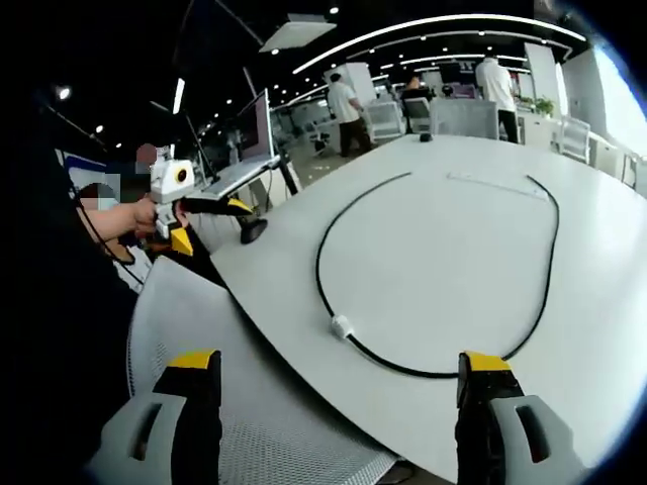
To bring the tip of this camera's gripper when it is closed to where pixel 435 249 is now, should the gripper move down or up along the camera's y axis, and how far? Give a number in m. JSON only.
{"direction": "up", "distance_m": 0.066}

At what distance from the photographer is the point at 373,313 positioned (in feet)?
0.878

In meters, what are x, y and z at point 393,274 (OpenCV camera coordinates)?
(0.092, 0.034, 0.311)

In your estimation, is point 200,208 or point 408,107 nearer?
point 200,208

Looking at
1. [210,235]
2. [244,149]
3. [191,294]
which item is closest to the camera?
[191,294]

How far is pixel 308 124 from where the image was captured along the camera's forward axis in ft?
12.829

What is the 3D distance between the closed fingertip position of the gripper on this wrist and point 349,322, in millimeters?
140

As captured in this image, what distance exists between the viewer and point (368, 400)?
7.13 inches

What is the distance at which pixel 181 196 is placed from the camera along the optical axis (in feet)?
0.949

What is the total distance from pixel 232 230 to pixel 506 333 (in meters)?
1.897

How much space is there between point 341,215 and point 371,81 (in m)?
5.727

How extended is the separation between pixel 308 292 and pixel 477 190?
0.452 m

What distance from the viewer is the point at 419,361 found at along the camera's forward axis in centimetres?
19.7

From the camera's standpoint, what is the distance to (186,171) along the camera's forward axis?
27.6 centimetres

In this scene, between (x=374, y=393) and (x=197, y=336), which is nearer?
(x=374, y=393)

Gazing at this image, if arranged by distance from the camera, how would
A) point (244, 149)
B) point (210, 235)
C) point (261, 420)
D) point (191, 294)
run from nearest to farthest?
point (261, 420) → point (191, 294) → point (244, 149) → point (210, 235)

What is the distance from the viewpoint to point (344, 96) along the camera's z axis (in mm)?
2829

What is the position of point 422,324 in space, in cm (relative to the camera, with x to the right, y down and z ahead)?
(10.8, 8.8, 23.2)

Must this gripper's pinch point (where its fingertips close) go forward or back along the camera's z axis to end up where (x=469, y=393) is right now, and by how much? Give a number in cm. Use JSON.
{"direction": "back", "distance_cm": 6.5}

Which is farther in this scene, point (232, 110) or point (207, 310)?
point (232, 110)

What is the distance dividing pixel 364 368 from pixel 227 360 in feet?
0.579

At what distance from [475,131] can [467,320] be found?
112.4 centimetres

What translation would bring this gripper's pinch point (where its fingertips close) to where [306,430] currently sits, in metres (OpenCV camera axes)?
(-0.029, 0.116, 0.030)

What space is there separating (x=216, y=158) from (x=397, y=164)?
16.915 feet

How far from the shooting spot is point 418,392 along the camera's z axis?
170mm

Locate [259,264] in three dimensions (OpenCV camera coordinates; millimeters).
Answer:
(-156, 28, 443)

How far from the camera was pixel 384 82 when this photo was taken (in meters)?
4.148
